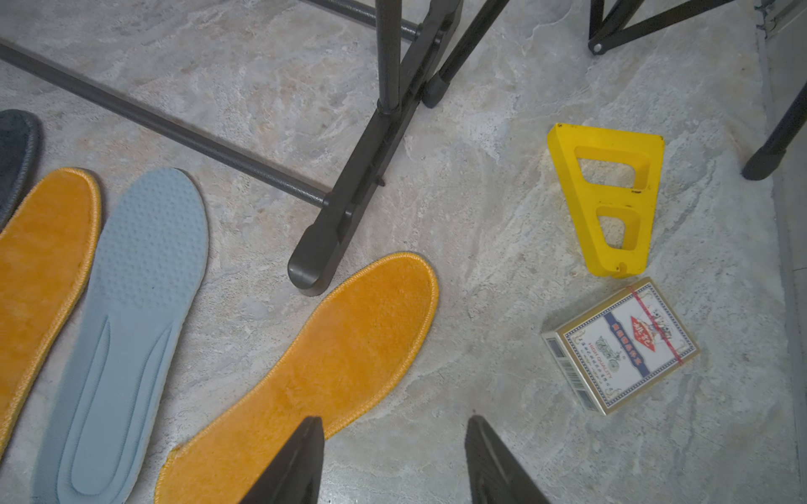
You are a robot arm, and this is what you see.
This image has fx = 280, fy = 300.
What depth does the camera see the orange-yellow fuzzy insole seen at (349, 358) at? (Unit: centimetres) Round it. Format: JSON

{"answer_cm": 21}

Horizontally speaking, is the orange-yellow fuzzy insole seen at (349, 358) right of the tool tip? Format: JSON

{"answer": false}

